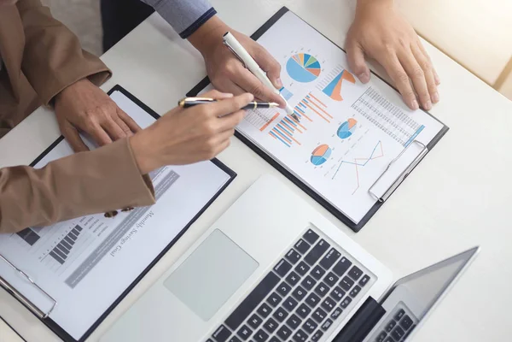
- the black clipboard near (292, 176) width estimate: 19.1 cm
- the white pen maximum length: 15.9 cm
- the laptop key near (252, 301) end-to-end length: 9.2 cm
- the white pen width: 1.4 cm
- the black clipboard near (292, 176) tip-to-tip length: 30.1 cm
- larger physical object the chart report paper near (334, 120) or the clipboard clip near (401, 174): The chart report paper
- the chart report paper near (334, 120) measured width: 19.0 cm
